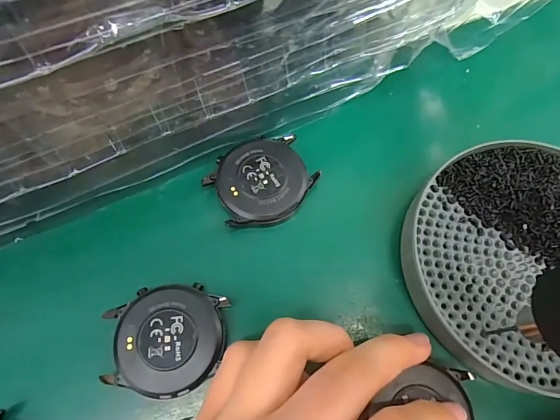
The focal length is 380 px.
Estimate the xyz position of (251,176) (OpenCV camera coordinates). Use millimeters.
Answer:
(-14, -16, 183)

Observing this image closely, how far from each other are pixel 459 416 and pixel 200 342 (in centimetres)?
10.3

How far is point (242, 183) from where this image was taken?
0.18m

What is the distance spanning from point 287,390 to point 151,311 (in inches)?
2.68

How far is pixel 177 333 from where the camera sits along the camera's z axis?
0.512 feet

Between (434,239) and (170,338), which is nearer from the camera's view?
(170,338)

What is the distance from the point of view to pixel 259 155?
0.19 metres

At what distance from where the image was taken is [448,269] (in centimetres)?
17.4

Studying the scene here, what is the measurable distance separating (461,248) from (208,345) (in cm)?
12.4

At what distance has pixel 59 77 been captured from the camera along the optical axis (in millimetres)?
138

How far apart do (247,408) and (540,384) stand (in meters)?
0.12

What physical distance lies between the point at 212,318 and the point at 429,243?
106 mm

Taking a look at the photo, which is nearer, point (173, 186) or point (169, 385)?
point (169, 385)

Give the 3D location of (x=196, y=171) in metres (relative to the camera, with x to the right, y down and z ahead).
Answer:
(-0.041, -0.019, 0.186)

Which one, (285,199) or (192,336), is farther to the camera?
(285,199)

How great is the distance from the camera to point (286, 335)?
130mm

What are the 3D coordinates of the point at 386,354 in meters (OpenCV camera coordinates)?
(0.040, 0.054, 0.140)

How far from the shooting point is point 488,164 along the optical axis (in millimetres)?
186

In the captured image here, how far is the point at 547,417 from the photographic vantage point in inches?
6.33

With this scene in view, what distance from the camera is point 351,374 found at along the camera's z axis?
125 mm

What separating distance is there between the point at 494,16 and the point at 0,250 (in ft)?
0.89
